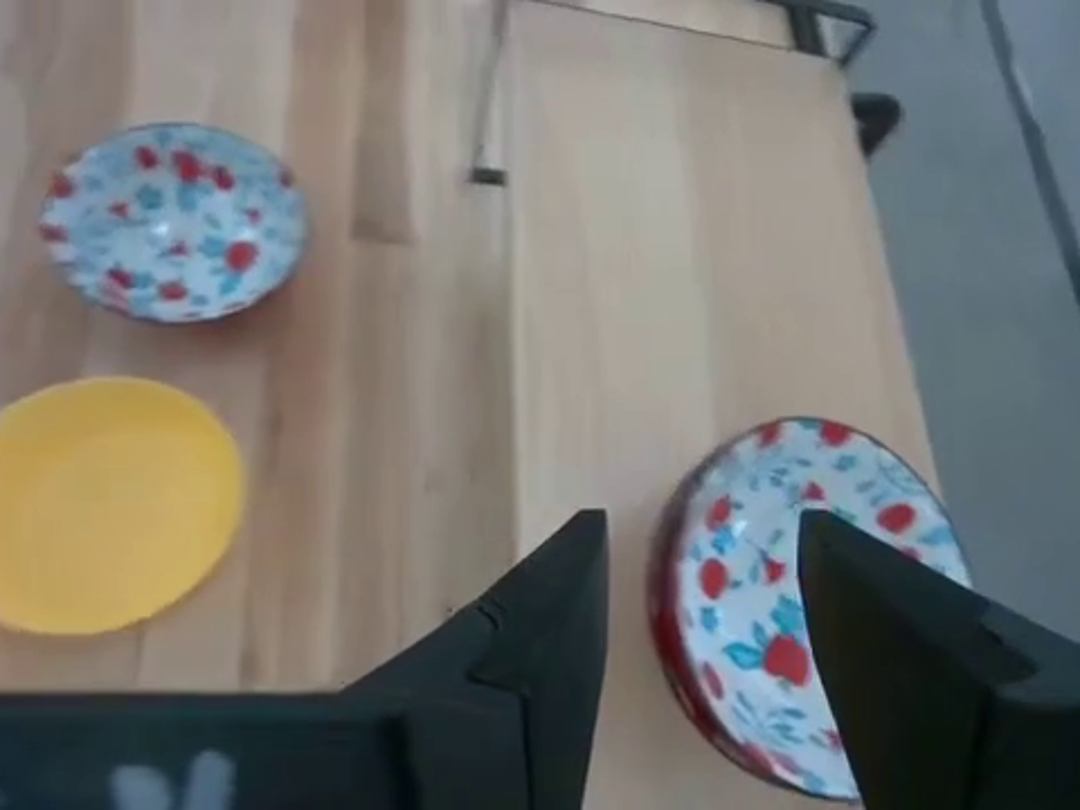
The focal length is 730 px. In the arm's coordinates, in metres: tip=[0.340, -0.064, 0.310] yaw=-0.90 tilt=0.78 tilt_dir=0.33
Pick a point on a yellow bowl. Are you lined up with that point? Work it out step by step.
Yellow bowl: at (88, 491)
Where the gripper would land if lowered vertically: (462, 645)
Offset right in the image ≈ -0.193 m
Offset up in the image ≈ 0.070 m
Image right, in the arm's axes = (cos(yaw), sin(yaw)) = (cos(-0.90), sin(-0.90)) = (0.622, -0.783)
Image up, in the arm's axes = (-sin(yaw), cos(yaw)) = (0.783, 0.622)
Move = offset right × image right + offset up × image up = -0.193 × (0.622, -0.783) + 0.070 × (0.783, 0.622) = (-0.065, 0.195) m
Target = tip + move = (0.340, -0.064) + (-0.065, 0.195) = (0.275, 0.131) m
Distance to move = √((-0.065)² + 0.195²) = 0.206 m
Lined up (within 0.02 m)? 0.206 ≥ 0.02, so no
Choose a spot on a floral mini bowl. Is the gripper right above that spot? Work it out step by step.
Floral mini bowl: at (174, 210)
Where the gripper would land if lowered vertically: (462, 645)
Offset right in the image ≈ -0.183 m
Offset up in the image ≈ 0.234 m
Image right, in the arm's axes = (cos(yaw), sin(yaw)) = (cos(-0.90), sin(-0.90)) = (0.622, -0.783)
Image up, in the arm's axes = (-sin(yaw), cos(yaw)) = (0.783, 0.622)
Move = offset right × image right + offset up × image up = -0.183 × (0.622, -0.783) + 0.234 × (0.783, 0.622) = (0.069, 0.289) m
Target = tip + move = (0.340, -0.064) + (0.069, 0.289) = (0.409, 0.225) m
Distance to move = √(0.069² + 0.289²) = 0.297 m
Lined up (within 0.02 m)? 0.297 ≥ 0.02, so no
